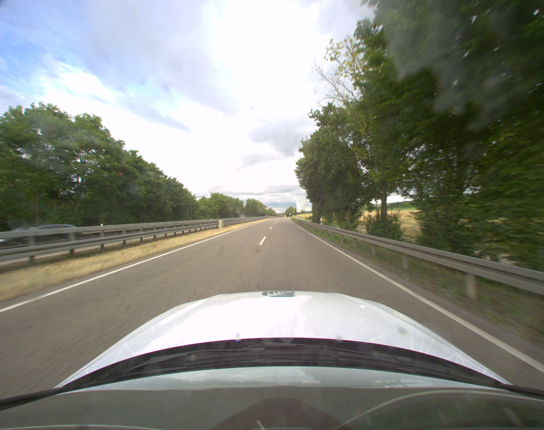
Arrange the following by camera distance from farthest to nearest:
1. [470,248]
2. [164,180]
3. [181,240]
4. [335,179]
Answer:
[164,180]
[335,179]
[181,240]
[470,248]

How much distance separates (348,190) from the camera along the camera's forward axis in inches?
683

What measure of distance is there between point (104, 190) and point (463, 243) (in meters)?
31.7

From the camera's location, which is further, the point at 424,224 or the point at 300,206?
the point at 300,206

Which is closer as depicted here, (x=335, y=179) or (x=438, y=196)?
(x=438, y=196)

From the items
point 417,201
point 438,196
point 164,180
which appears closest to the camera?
point 438,196

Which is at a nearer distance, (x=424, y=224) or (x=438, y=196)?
(x=438, y=196)

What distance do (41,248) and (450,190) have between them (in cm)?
1379

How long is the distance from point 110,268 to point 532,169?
1056cm

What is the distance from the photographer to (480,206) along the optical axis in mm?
6044

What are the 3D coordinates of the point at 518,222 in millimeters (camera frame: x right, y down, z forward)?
(5687, 208, 4764)

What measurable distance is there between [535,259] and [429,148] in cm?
397

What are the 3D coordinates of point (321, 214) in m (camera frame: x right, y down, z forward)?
(6.49, 0.12, 29.10)

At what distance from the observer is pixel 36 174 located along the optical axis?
57.9 feet

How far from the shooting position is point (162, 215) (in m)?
36.5

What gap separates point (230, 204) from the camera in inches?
2851

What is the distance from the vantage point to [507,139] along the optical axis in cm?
483

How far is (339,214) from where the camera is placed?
66.7 ft

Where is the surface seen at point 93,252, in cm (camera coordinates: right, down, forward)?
(-847, 176, 947)

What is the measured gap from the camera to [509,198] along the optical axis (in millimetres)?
4951

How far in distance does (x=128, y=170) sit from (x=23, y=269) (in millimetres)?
20577

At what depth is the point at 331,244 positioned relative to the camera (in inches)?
412

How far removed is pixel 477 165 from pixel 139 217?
3657 centimetres
